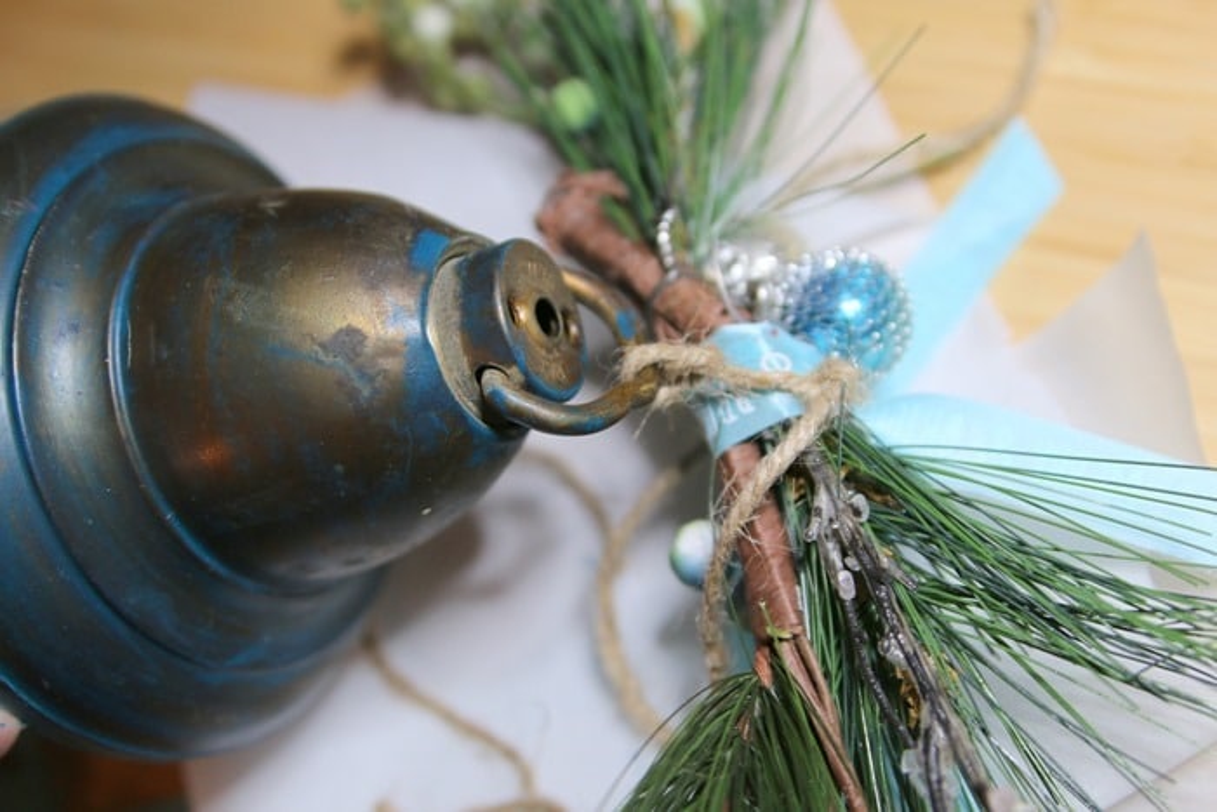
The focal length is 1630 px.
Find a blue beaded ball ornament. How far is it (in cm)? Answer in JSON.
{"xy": [828, 301], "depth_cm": 28.4}
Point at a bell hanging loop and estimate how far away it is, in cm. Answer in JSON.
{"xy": [591, 409], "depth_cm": 26.1}
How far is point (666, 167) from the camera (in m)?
0.312
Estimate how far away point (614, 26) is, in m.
0.321
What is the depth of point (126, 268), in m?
0.276
